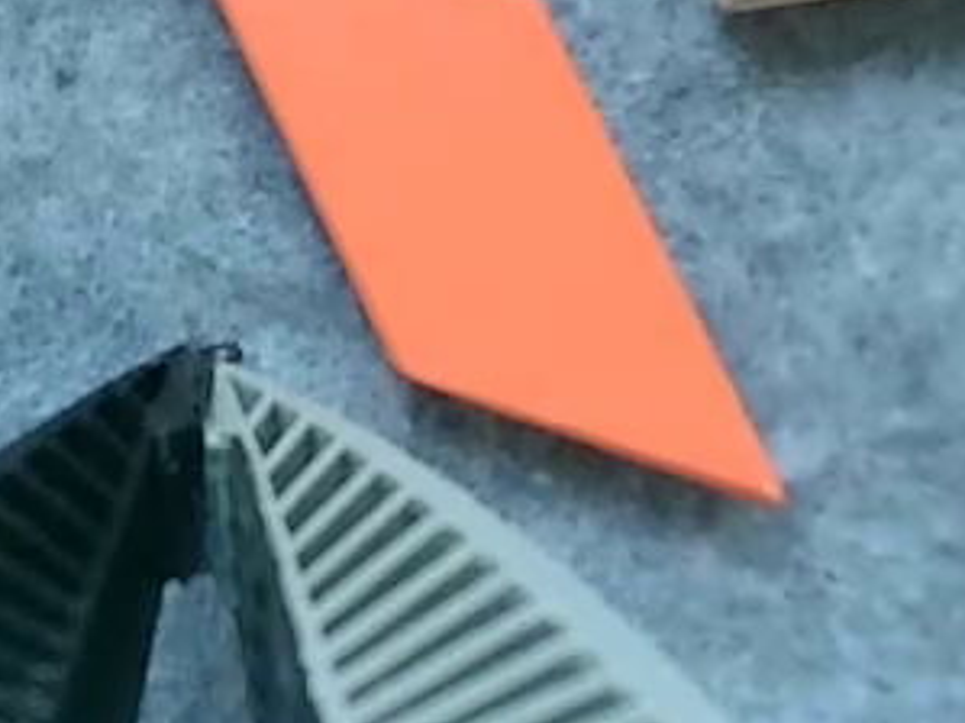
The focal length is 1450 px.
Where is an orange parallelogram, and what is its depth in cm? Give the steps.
Pixel: (476, 179)
Opposite edges: (339, 253), (602, 122)
Size in pixels = sqrt((602 - 339)**2 + (253 - 122)**2) = 294 px
Actual size ~ 2.5 cm
Depth = focal length * actual size / size in pixels = 1450 * 2.5 / 294 = 12.3 cm
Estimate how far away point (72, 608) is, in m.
0.10
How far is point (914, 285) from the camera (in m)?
0.13
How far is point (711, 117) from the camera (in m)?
0.13
